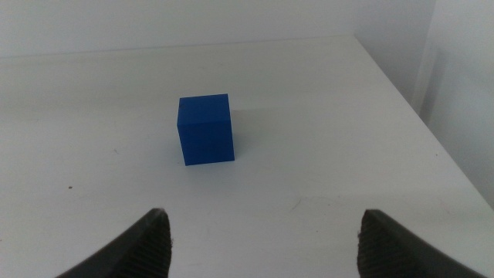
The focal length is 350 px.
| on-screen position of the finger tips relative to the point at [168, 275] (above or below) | Above. |
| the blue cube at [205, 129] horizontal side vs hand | Left. |
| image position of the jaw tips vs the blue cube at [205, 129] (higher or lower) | Lower. |
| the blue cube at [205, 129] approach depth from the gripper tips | 21.1 cm. |
